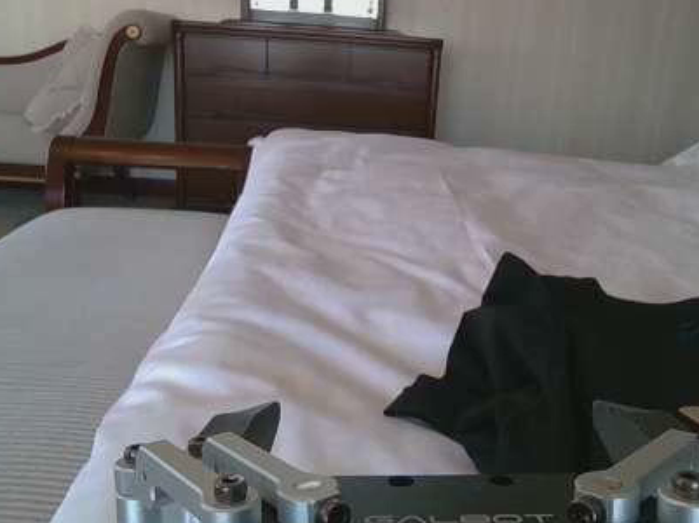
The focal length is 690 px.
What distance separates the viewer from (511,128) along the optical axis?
3542 mm

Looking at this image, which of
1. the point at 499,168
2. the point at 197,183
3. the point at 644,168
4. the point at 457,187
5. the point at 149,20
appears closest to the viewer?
the point at 457,187

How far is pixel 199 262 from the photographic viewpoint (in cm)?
123.5

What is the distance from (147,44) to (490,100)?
5.522 ft

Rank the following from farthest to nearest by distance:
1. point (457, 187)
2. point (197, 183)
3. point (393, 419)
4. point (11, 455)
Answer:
point (197, 183) → point (457, 187) → point (11, 455) → point (393, 419)

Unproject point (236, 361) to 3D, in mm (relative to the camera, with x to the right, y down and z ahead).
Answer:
(-79, 71, 493)

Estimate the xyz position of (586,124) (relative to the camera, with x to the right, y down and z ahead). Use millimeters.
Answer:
(1250, -722, 3536)

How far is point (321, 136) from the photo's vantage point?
151.2 centimetres

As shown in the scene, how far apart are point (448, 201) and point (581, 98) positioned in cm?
285.3

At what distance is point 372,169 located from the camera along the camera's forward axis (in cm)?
119.6

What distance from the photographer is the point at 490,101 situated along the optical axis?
3503mm

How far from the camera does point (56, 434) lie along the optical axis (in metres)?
0.705

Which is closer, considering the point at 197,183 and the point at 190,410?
the point at 190,410

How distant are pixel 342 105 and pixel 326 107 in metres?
0.069

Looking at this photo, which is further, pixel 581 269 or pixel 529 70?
pixel 529 70

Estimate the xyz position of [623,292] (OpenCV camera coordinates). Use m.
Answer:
(0.276, 0.031, 0.675)

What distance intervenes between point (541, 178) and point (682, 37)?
280.3cm

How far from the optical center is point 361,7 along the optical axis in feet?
10.939

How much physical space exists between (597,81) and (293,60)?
160.2 cm

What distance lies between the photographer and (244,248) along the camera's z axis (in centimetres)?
77.0

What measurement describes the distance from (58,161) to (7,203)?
5.854 ft

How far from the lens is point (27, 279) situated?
1.108 meters

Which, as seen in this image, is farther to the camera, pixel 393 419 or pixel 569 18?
pixel 569 18
